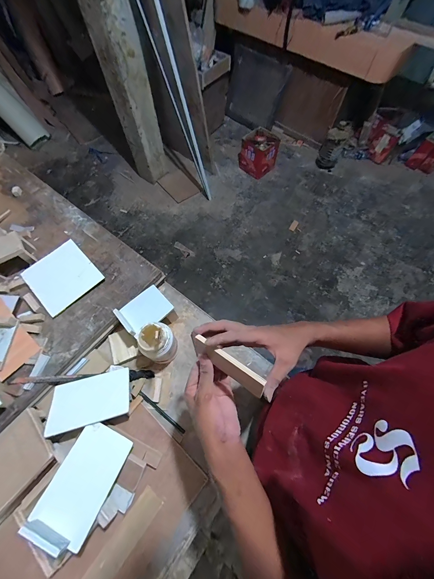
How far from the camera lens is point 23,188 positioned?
0.789m

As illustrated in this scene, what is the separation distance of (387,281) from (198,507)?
1764 mm

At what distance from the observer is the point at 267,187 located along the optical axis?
1958 millimetres

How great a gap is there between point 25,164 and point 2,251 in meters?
2.140

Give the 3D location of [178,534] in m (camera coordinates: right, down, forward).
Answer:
(-0.076, 0.483, 0.457)

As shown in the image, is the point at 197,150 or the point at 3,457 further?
the point at 197,150

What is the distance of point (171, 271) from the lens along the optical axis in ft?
5.306

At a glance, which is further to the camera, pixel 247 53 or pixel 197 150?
pixel 247 53

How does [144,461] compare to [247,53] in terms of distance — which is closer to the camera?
[144,461]

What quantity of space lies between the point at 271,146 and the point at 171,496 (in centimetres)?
218.2

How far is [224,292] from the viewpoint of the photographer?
1.587 meters

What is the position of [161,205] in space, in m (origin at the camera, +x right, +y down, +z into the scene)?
(-0.449, -0.684, 1.883)

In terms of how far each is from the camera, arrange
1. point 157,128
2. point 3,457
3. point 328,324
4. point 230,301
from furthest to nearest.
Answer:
point 157,128 → point 230,301 → point 3,457 → point 328,324

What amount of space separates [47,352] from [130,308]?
0.208 metres

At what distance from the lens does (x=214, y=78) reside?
6.817 ft

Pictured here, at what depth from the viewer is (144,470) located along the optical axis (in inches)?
18.99

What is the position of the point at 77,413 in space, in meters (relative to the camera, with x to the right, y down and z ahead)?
(-0.293, 0.260, 0.486)

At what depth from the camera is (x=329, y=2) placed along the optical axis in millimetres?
1570

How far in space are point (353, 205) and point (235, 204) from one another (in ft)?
3.175

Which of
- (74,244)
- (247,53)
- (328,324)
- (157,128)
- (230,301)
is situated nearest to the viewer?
(328,324)

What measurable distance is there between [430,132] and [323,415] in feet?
9.197

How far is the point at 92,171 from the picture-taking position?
2.028 metres

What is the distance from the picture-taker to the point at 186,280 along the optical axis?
160.2cm
